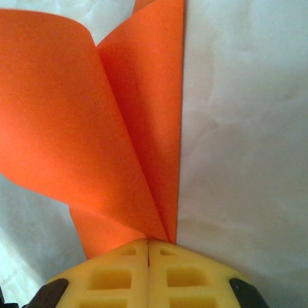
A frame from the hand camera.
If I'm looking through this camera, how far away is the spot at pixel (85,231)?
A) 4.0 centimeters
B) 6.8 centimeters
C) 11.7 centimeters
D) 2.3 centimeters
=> C
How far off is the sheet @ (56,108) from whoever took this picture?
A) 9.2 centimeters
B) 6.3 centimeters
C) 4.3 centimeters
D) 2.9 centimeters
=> B
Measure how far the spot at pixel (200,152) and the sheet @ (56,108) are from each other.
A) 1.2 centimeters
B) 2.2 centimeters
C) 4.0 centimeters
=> C
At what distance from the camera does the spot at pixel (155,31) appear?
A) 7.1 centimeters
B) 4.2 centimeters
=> A
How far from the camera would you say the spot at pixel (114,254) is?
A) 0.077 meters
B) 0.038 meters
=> A
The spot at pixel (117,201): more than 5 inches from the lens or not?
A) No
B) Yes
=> A
